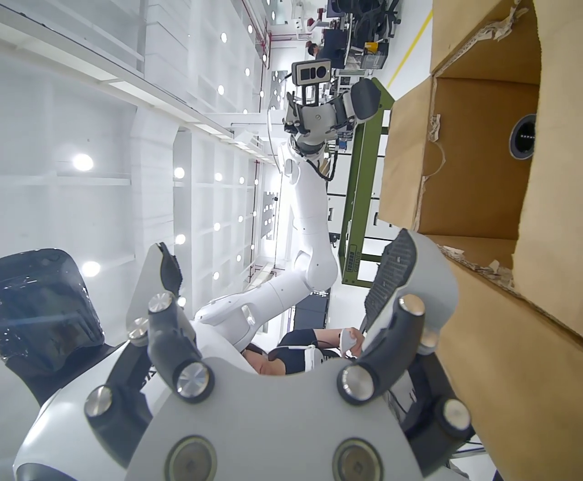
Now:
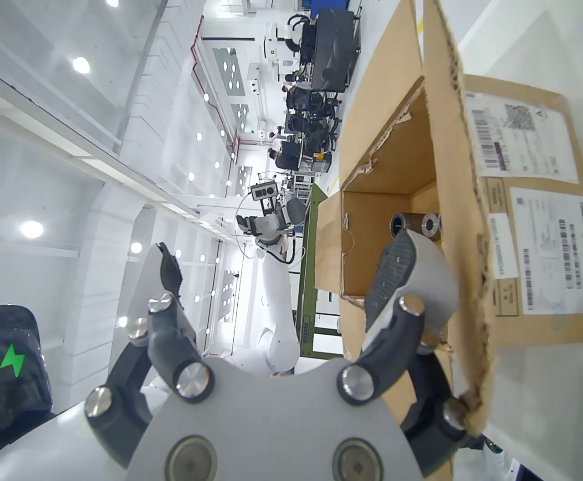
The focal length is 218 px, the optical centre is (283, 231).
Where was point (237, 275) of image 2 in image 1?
[275, 198]
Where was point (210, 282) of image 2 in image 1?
[250, 203]
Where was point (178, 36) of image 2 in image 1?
out of view
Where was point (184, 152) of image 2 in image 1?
[209, 60]
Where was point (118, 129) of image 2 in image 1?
[137, 42]
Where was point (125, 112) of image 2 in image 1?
[141, 20]
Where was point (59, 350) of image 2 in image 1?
[133, 264]
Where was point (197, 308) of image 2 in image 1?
[241, 227]
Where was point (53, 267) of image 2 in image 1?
[110, 195]
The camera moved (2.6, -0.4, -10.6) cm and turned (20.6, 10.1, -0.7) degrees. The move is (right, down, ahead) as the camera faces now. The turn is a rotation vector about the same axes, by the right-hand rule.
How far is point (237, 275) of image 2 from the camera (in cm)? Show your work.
In image 1: (275, 198)
Lens distortion: small
Corrected for the turn = (275, 198) rotated by (-20.6, -10.1, 0.7) degrees = (235, 277)
Shift in x = 235 - 237 = -2 px, too small to triangulate
Estimated depth: about 754.1 cm
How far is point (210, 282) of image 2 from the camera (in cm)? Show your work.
In image 1: (250, 203)
Lens distortion: small
Corrected for the turn = (250, 203) rotated by (-20.6, -10.1, 0.7) degrees = (208, 283)
Shift in x = 208 - 210 = -2 px, too small to triangulate
Estimated depth: about 751.5 cm
